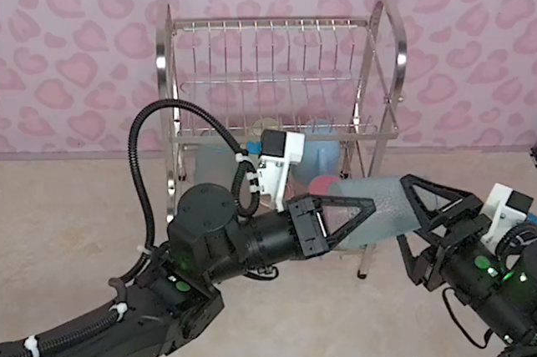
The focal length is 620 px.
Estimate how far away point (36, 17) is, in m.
1.036
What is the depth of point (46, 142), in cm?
124.1
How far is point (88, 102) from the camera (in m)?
1.166
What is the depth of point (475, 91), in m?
1.161
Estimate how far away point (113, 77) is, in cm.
112.7
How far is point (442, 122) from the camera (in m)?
1.220
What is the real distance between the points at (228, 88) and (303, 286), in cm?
39.5
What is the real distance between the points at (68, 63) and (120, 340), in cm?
68.9
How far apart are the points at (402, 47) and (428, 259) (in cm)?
28.7
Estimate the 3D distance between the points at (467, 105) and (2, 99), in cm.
87.6
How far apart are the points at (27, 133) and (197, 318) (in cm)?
74.2
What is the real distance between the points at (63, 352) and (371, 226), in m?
0.360
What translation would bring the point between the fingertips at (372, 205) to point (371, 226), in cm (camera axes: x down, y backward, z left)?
2.3, 0.2, 0.2
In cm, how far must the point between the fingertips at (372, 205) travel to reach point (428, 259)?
8.6
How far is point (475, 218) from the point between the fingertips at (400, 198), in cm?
10.1
